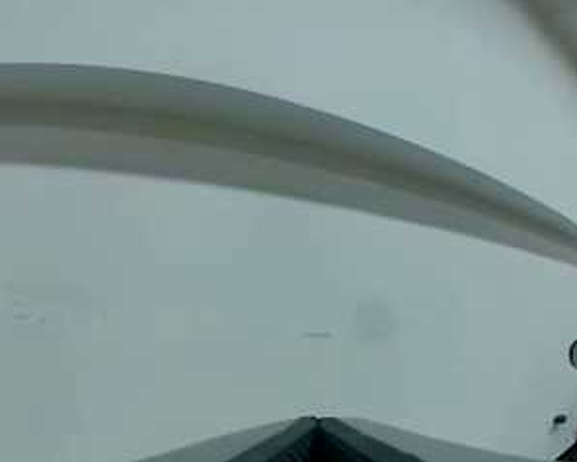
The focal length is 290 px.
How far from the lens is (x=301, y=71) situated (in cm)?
60.9

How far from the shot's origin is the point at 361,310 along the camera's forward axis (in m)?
0.75

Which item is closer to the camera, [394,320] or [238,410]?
[238,410]

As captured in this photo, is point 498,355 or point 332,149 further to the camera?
point 498,355

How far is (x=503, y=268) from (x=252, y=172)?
3.389 ft

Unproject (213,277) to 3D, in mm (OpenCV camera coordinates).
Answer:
(-167, 101, 637)

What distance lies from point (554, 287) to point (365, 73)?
145.6 cm

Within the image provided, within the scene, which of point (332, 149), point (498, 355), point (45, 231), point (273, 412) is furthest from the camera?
point (498, 355)

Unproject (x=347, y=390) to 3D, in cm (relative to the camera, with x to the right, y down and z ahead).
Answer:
(15.6, 42.5, 69.7)

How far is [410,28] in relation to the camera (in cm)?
78.8

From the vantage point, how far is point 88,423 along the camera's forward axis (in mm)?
484

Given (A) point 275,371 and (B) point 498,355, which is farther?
(B) point 498,355

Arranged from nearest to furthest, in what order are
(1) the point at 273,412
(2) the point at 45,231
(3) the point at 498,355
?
(2) the point at 45,231 → (1) the point at 273,412 → (3) the point at 498,355

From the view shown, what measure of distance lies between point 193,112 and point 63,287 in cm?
46.8

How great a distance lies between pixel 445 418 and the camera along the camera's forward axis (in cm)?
80.2

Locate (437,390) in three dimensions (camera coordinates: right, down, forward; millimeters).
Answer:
(492, 519, 804)

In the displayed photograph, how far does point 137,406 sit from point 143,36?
2.461 feet

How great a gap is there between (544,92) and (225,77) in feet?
5.00

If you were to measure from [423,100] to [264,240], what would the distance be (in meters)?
0.57

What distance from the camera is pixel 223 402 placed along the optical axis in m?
0.59

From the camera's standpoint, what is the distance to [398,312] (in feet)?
2.59

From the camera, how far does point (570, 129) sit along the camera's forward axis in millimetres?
1180

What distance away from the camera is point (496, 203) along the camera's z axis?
1.01 metres
